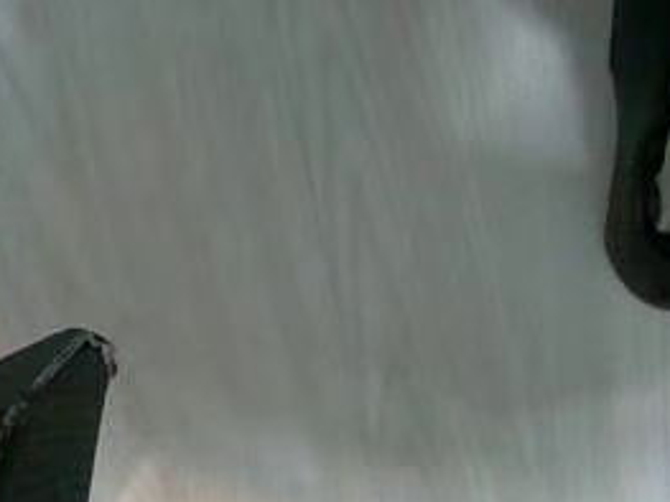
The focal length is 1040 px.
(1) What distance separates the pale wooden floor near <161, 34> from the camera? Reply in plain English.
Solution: Maybe 461 millimeters.
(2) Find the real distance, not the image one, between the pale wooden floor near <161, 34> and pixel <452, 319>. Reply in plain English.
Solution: Close to 191 millimeters.
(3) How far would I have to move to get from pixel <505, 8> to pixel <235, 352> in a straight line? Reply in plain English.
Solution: Close to 211 millimeters.
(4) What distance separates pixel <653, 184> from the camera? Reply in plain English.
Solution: The camera is 404 millimeters from pixel <653, 184>.
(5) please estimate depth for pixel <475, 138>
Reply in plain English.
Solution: Estimated at 469 millimeters.
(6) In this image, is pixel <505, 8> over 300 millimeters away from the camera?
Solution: yes
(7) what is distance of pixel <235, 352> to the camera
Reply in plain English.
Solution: That's 521 millimeters.
